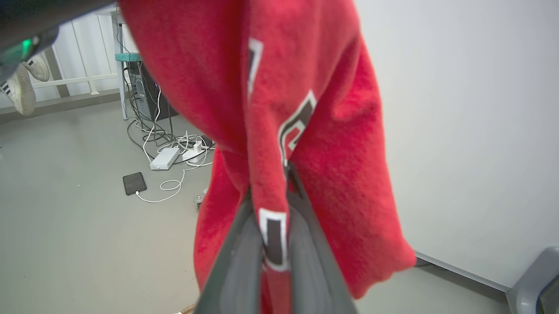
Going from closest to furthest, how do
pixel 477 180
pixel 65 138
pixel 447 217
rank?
pixel 477 180 < pixel 447 217 < pixel 65 138

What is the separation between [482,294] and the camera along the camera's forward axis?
1.914 ft

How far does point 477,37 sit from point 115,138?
183.5cm

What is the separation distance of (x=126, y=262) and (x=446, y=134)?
0.95m

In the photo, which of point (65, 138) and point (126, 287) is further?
point (65, 138)

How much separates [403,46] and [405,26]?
4.0cm

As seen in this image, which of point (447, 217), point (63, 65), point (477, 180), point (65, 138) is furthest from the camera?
point (63, 65)

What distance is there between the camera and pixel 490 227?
0.49 m

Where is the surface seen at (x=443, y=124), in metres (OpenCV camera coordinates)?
(0.373, -0.072, 0.469)

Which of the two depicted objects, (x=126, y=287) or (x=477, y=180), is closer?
(x=477, y=180)

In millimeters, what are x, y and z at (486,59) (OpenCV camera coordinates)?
(406, -188, 389)

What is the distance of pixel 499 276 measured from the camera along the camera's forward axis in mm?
517

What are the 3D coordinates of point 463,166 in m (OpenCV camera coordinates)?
(0.429, 0.023, 0.477)

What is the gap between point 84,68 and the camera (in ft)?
6.55

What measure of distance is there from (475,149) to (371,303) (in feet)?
1.53

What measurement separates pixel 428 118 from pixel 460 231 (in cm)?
31.2

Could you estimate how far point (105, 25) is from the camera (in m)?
1.97

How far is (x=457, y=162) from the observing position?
0.48 m

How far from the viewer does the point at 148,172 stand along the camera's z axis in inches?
42.84

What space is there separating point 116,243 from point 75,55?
6.950ft

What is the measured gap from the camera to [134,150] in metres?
1.30

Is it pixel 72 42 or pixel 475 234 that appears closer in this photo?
pixel 475 234

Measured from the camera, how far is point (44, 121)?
1720 mm
